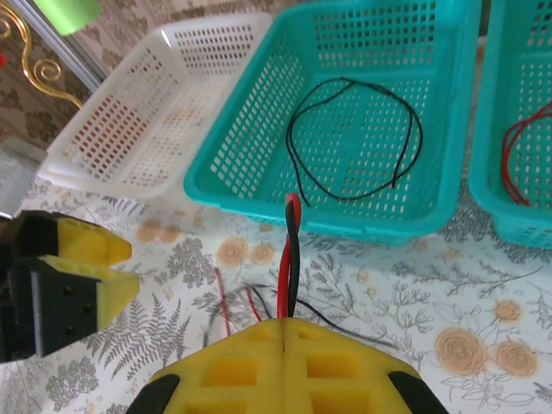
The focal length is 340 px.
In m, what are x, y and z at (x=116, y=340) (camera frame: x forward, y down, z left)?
(0.403, 0.161, 0.196)

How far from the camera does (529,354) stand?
27.3 cm

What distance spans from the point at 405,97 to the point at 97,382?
1.733ft

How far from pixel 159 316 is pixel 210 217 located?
140 millimetres

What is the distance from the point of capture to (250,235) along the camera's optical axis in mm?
425

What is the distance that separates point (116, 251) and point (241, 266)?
0.150 meters

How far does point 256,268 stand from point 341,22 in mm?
365

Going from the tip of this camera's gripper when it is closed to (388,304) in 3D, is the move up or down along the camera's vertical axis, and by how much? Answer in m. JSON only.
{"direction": "down", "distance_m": 0.060}

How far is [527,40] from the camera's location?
1.395ft

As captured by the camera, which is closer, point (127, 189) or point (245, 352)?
point (245, 352)

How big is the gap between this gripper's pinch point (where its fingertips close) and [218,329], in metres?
0.301

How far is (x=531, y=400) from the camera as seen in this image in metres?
0.258

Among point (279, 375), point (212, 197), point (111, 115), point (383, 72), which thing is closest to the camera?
point (279, 375)

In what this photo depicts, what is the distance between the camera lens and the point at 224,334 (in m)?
0.364

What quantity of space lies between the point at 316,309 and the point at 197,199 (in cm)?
16.6

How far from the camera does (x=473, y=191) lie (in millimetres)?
252

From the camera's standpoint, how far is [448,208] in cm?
25.1

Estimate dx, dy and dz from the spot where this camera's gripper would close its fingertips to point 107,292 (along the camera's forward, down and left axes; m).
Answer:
(0.126, 0.021, 0.113)

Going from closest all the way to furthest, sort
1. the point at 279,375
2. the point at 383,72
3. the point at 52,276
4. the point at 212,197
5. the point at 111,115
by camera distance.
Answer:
the point at 279,375 < the point at 52,276 < the point at 212,197 < the point at 383,72 < the point at 111,115

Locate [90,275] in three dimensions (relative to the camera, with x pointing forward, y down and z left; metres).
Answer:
(0.216, 0.044, 0.122)

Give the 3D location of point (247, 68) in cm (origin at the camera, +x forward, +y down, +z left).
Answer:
(43.8, -18.0, 4.0)

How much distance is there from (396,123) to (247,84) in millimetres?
201

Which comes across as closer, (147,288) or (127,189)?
(127,189)

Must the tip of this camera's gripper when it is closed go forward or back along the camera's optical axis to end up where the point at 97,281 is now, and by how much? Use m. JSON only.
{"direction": "forward", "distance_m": 0.120}

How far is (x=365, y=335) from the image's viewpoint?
0.320 m

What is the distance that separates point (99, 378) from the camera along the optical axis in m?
0.382

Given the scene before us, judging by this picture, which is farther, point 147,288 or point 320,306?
point 147,288
